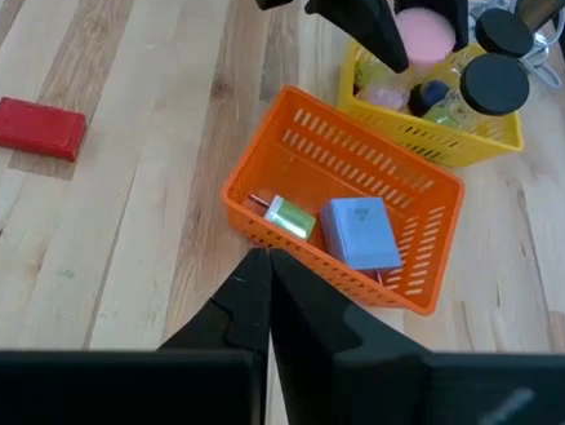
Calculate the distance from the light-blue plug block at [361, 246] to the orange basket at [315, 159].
~8.7 centimetres
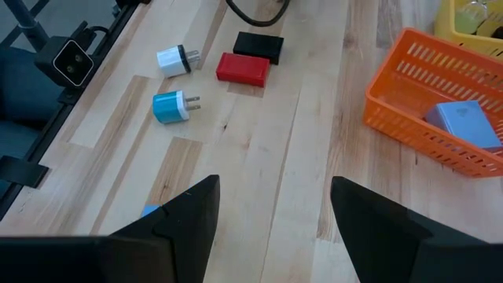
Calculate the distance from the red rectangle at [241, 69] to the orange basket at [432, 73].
~22.7 centimetres
